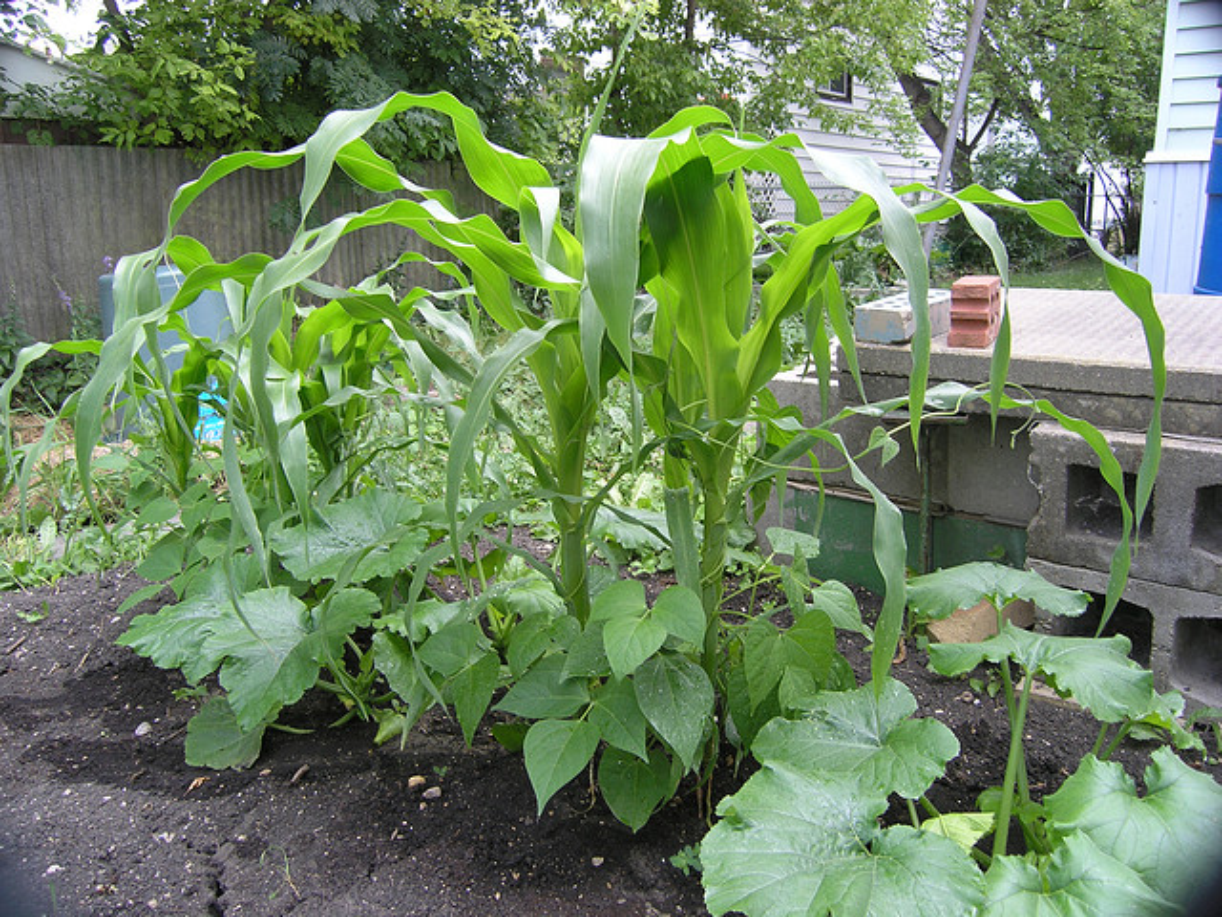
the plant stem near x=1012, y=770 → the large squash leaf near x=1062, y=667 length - 0.5 ft
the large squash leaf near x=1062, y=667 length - 0.9 ft
